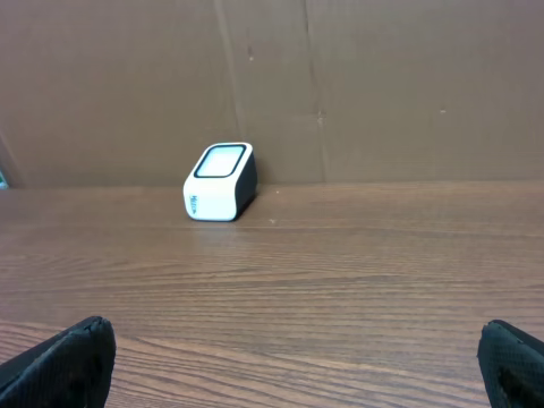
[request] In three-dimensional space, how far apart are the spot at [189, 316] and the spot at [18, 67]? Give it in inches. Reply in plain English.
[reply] Taking depth into account, the spot at [189, 316] and the spot at [18, 67] are 27.9 inches apart.
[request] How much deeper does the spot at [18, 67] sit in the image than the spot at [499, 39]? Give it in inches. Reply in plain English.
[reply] Depth-wise, the spot at [18, 67] exceeds the spot at [499, 39] by 12.7 inches.
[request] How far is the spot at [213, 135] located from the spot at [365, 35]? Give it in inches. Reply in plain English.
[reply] The spot at [365, 35] lies at a distance from the spot at [213, 135] of about 12.6 inches.
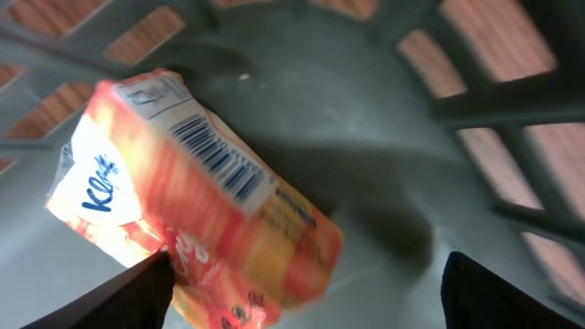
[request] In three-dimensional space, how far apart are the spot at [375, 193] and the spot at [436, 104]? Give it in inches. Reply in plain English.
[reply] Taking depth into account, the spot at [375, 193] and the spot at [436, 104] are 1.4 inches apart.
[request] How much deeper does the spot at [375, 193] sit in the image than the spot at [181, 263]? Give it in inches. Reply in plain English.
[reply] Depth-wise, the spot at [375, 193] exceeds the spot at [181, 263] by 1.0 inches.
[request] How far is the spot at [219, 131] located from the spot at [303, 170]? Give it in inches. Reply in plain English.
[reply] The spot at [303, 170] lies at a distance from the spot at [219, 131] of about 1.3 inches.
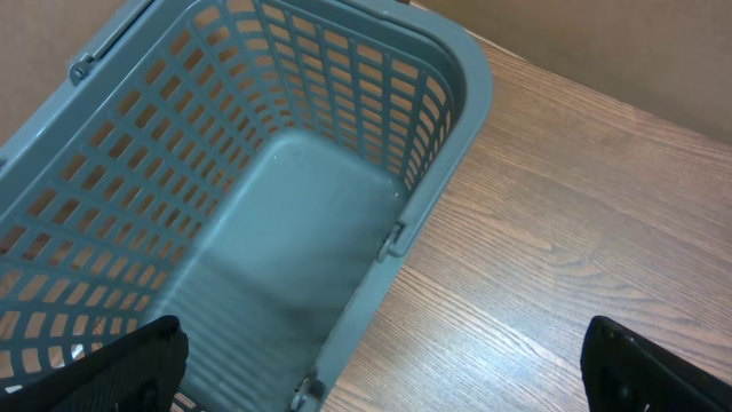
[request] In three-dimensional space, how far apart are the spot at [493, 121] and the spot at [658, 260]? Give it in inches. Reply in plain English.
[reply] Taking depth into account, the spot at [493, 121] and the spot at [658, 260] are 11.0 inches apart.
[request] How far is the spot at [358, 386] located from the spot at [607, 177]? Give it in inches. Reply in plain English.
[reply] The spot at [607, 177] lies at a distance from the spot at [358, 386] of about 17.1 inches.
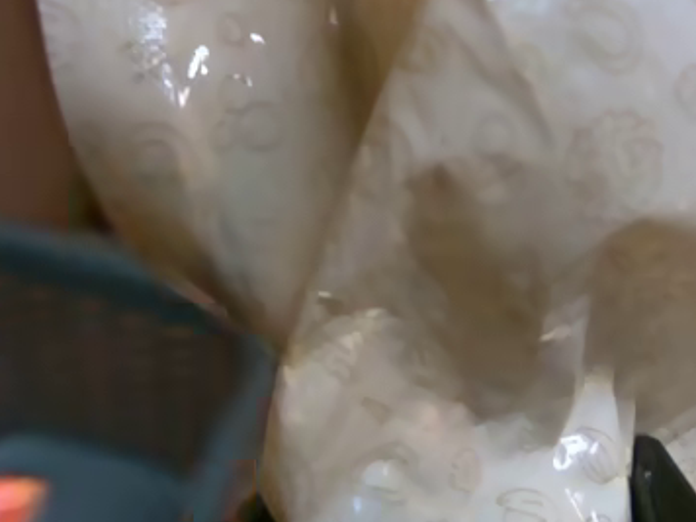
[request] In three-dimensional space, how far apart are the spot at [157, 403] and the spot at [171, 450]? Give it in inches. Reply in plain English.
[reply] Taking depth into account, the spot at [157, 403] and the spot at [171, 450] are 2.7 inches apart.
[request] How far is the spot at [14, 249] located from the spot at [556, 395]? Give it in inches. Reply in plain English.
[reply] The spot at [556, 395] lies at a distance from the spot at [14, 249] of about 17.6 inches.
